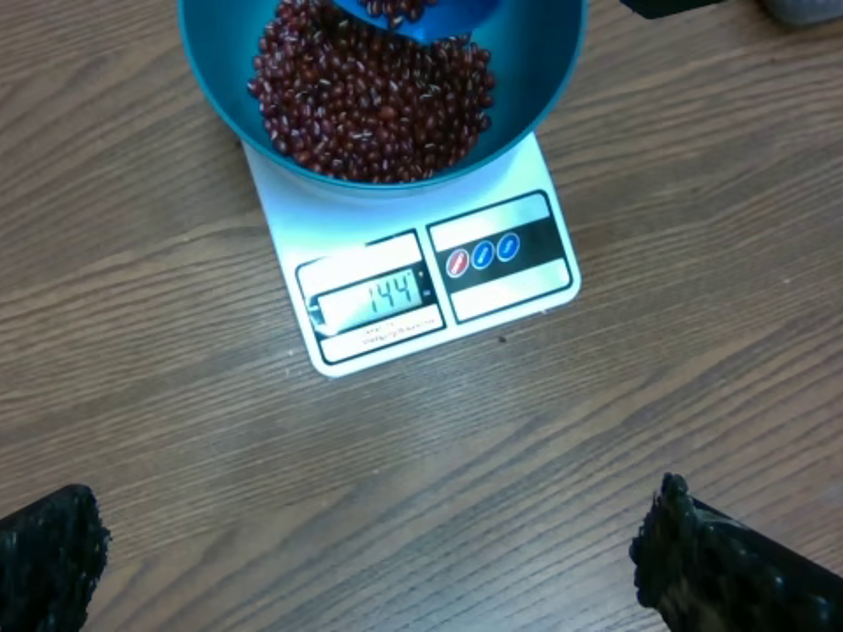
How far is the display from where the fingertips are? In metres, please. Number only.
0.212
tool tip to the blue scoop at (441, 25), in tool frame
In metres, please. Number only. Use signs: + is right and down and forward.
(0.028, -0.079, 0.235)
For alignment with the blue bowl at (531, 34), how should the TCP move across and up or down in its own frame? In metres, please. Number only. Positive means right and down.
(0.072, -0.075)
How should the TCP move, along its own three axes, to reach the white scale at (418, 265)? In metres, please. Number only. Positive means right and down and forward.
(0.019, 0.036, 0.214)
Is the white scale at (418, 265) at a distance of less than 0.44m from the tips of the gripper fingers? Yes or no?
yes
